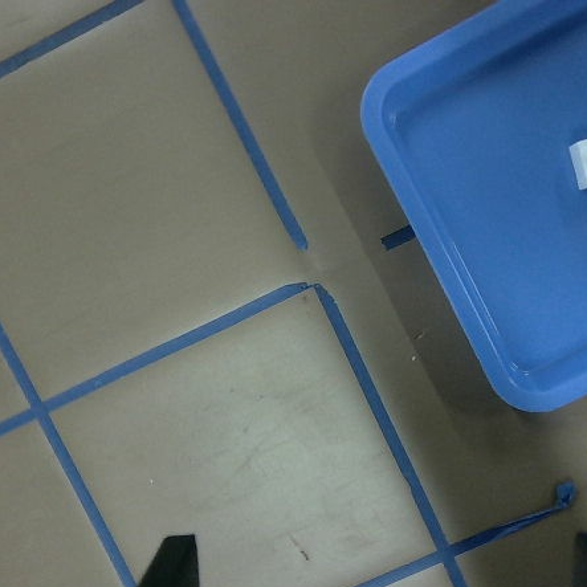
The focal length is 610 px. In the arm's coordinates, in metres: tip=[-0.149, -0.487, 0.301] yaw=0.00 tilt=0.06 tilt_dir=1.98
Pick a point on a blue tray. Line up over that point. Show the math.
Blue tray: at (574, 288)
Where the gripper would land: (370, 370)
Offset right in the picture ≈ 0.153 m
Offset up in the picture ≈ 0.060 m
Picture right, in the arm's axes = (cos(yaw), sin(yaw)) = (cos(0.00), sin(0.00)) = (1.000, 0.000)
Picture up, in the arm's axes = (-sin(yaw), cos(yaw)) = (0.000, 1.000)
Move = offset right × picture right + offset up × picture up = 0.153 × (1.000, 0.000) + 0.060 × (0.000, 1.000) = (0.153, 0.060) m
New position = tip + move = (-0.149, -0.487) + (0.153, 0.060) = (0.004, -0.427) m
Length of the move = √(0.153² + 0.060²) = 0.164 m
Lined up already (within 0.02 m)? 0.164 ≥ 0.02, so no
